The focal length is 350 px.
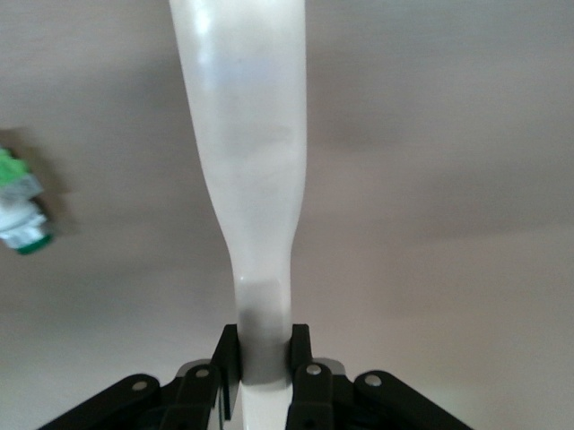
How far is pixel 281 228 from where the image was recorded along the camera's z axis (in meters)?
0.14

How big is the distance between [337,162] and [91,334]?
0.904ft

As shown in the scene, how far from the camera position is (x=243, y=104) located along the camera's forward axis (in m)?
0.11

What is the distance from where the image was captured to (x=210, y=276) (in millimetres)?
278

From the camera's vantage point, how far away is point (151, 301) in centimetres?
29.5

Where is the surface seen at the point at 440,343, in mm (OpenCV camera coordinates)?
(133, 112, 302)

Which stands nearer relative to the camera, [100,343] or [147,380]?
[147,380]

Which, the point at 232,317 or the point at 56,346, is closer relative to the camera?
the point at 232,317

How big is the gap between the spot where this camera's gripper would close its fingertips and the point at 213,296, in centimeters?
13.5

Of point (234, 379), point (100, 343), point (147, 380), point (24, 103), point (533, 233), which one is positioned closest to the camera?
point (147, 380)

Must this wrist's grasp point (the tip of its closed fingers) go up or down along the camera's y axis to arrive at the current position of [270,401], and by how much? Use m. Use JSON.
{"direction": "down", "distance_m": 0.022}

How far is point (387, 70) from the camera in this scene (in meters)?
0.20

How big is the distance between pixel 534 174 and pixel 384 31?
0.444 feet

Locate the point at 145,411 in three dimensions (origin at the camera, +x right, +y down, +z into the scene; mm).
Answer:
(-43, 59, 104)

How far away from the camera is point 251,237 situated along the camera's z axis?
0.13 metres

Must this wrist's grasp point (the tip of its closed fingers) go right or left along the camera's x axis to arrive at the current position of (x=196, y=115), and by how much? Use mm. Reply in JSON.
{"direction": "left", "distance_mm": 21}

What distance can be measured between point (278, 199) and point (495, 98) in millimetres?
158

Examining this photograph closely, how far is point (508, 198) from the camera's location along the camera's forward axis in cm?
23.4

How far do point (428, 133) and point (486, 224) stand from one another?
0.277 ft

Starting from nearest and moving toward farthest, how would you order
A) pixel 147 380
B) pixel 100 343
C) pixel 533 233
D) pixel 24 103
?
pixel 147 380, pixel 24 103, pixel 533 233, pixel 100 343

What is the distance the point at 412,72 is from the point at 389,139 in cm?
4.0

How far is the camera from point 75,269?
28.3 cm

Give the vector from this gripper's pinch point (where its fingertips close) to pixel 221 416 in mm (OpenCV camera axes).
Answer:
(-12, 6, -50)

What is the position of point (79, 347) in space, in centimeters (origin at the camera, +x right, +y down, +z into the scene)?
(-20.0, 12.5, 32.8)

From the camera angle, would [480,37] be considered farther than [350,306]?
No

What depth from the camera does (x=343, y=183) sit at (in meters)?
0.23

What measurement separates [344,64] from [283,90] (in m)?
0.10
